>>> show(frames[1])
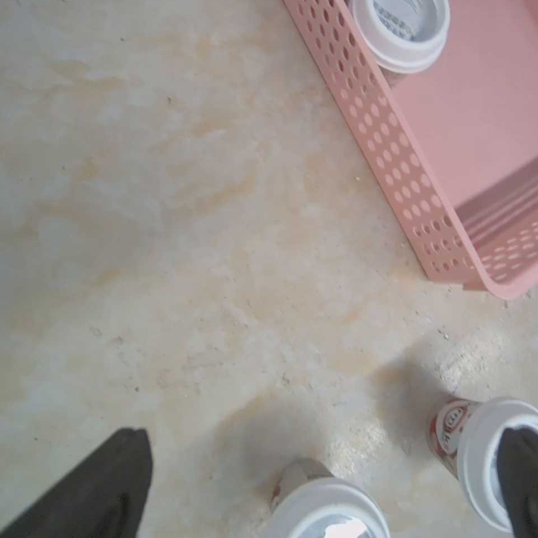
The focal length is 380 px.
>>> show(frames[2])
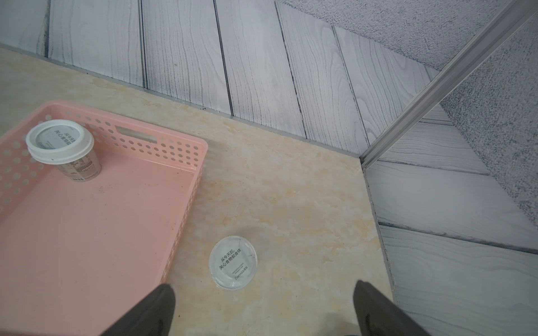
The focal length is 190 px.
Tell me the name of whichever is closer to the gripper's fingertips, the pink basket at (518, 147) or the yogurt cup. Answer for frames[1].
yogurt cup
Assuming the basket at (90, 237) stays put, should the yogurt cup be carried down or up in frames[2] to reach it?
down
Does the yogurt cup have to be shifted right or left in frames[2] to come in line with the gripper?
right
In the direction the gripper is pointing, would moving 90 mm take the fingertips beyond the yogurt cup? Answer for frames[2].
nope
